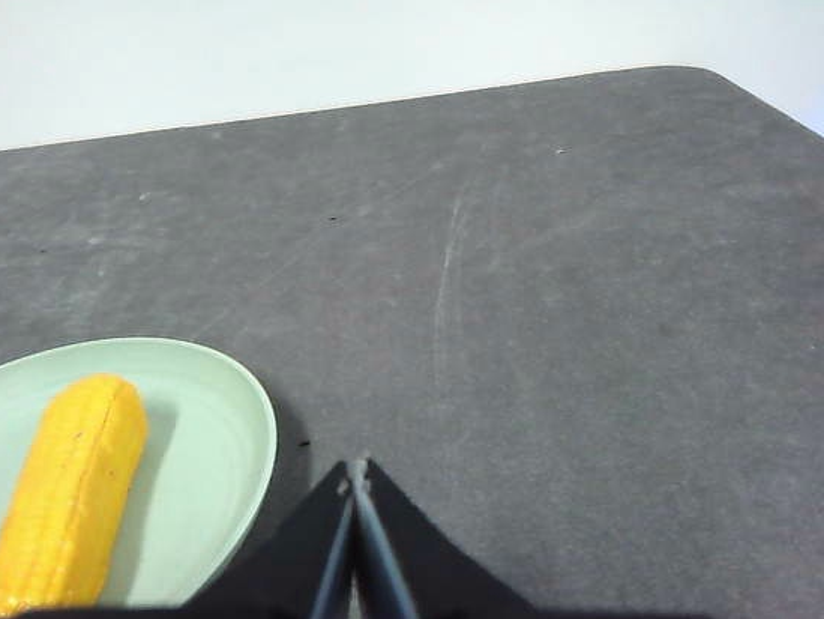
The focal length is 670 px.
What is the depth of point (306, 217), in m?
0.514
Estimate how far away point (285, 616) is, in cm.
6.6
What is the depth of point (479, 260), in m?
0.425
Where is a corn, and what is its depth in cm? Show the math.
Location: (59, 532)
Opposite edges: (17, 486), (120, 518)
Span in the image = sqrt((120 - 17)^2 + (518 - 486)^2) = 108 px
Physical span: about 3.9 cm
Depth = focal length * physical span / span in the image = 670 * 3.9 / 108 = 24.2 cm
